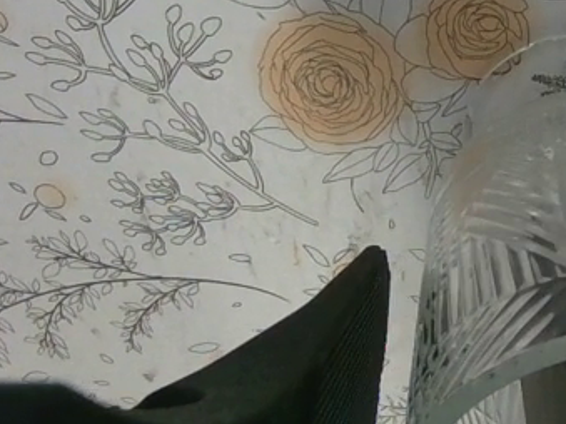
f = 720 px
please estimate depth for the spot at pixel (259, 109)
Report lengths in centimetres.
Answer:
Maybe 20.4 cm.
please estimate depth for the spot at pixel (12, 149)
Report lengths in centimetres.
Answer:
Maybe 23.2 cm.
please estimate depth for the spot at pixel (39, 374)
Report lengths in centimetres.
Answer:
Maybe 28.7 cm.
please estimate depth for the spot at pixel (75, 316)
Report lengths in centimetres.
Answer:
Maybe 26.6 cm.
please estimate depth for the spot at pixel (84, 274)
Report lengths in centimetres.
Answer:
Maybe 25.5 cm.
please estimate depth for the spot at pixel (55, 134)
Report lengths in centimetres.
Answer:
Maybe 22.5 cm.
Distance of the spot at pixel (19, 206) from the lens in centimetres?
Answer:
Depth: 24.4 cm.
